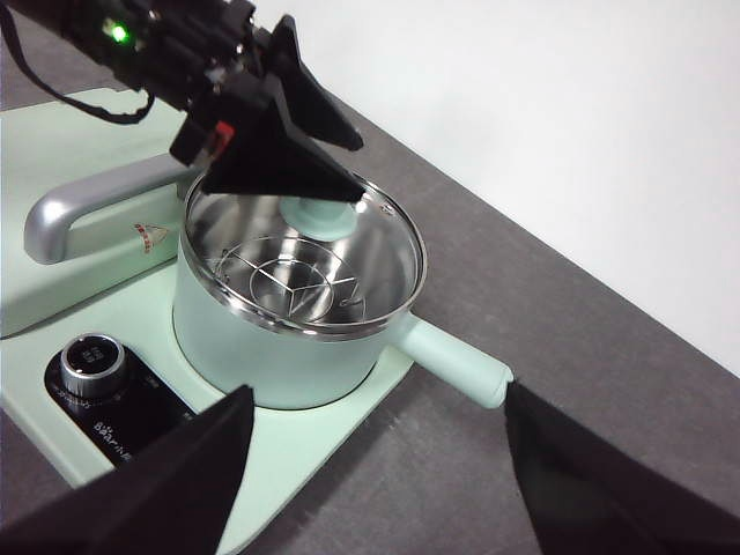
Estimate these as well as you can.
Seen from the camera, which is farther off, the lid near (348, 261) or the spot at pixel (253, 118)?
the lid near (348, 261)

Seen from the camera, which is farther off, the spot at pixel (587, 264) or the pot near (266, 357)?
the spot at pixel (587, 264)

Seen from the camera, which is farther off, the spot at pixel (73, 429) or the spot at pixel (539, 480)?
the spot at pixel (73, 429)

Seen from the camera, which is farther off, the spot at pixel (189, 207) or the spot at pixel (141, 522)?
the spot at pixel (189, 207)

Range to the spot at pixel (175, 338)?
34.9 cm

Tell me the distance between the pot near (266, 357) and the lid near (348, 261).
11.2 cm

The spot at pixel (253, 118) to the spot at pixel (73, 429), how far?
19.9 cm

